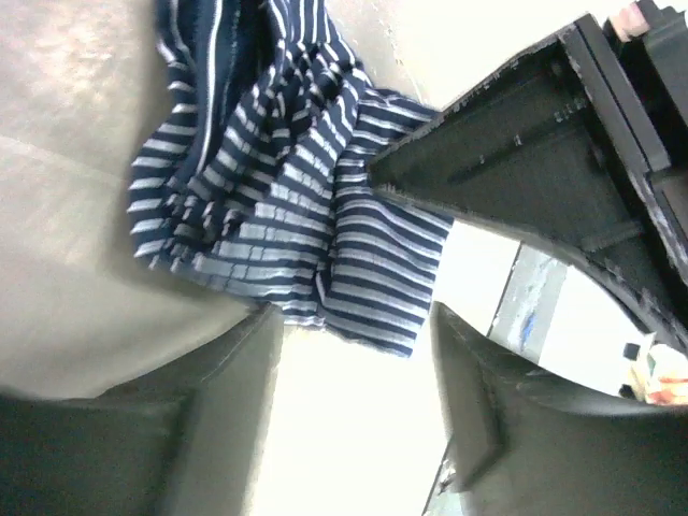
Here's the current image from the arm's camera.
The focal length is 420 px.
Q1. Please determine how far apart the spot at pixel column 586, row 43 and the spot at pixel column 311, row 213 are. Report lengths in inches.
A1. 3.9 inches.

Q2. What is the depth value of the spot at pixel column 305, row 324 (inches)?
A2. 6.8 inches.

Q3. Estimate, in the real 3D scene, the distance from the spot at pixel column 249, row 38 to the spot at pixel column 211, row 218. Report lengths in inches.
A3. 2.3 inches.

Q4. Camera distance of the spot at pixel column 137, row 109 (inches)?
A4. 4.8 inches.

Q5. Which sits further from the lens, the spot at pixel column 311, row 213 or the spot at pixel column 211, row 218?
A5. The spot at pixel column 311, row 213.

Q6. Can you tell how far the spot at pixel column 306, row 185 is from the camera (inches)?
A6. 5.8 inches.

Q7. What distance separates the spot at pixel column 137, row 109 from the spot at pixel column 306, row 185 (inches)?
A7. 2.2 inches.

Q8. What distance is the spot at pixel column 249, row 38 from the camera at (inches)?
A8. 5.2 inches.

